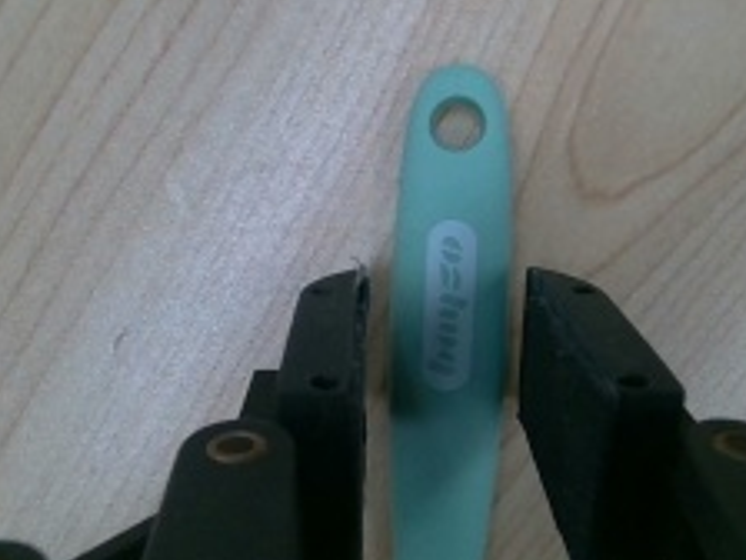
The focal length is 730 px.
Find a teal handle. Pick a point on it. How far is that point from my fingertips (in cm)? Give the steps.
Where the fingertips would meet: at (431, 338), depth ≈ 11.4 cm
Teal handle: at (454, 181), depth ≈ 9.1 cm
Forward = object depth - fingertip depth = 9.1 - 11.4 = -2.3 cm
Right of the fingertips ≈ 0.1 cm
Down from the fingertips ≈ -2.1 cm
Straight-line distance = √(forward² + right² + down²) = √((-2.3)² + 0.1² + (-2.1)²) = 3.1 cm
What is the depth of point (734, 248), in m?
0.109
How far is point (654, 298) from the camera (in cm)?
11.0
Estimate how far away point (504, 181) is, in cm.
10.1
